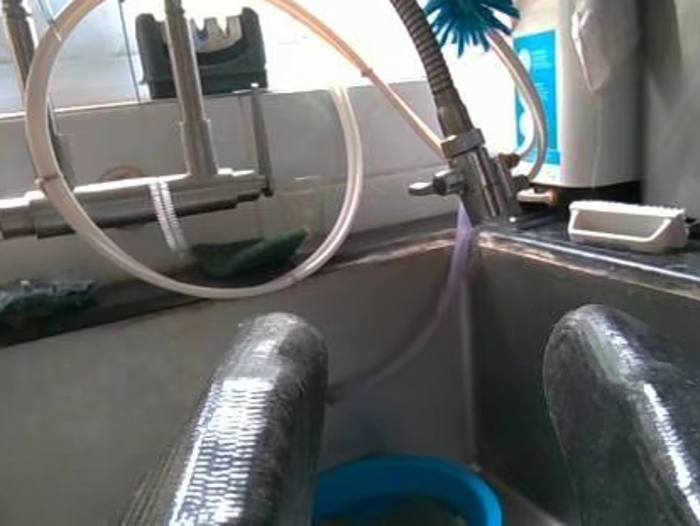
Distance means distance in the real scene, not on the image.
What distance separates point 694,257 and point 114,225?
37.2 centimetres

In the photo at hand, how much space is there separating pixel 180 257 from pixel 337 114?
17.7cm

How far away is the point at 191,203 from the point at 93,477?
0.20 metres

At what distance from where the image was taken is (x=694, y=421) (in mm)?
64

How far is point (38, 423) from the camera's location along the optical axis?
1.462ft

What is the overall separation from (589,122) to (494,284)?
0.14m

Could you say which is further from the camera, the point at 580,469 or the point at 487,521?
the point at 487,521

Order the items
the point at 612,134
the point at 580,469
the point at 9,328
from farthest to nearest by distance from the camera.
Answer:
the point at 612,134, the point at 9,328, the point at 580,469

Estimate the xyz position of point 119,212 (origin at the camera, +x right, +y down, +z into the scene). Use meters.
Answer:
(-0.152, -0.033, 0.463)

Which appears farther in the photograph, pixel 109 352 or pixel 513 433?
pixel 513 433

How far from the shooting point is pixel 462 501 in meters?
0.51

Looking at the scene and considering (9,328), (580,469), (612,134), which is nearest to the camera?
(580,469)

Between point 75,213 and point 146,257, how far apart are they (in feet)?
0.19

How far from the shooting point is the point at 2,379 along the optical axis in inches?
17.08

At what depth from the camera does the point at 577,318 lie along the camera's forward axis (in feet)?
0.31

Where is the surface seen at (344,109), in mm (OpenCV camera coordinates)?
(-4, -124, 560)

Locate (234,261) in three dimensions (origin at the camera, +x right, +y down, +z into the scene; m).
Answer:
(-0.080, -0.001, 0.481)

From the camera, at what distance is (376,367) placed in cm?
55.2

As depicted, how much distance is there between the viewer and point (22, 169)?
0.46 meters

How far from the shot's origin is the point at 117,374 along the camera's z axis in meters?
0.47

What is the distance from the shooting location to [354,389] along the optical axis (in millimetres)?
545

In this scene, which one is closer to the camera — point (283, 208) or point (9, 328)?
point (9, 328)

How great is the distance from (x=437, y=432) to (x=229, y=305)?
0.722 feet
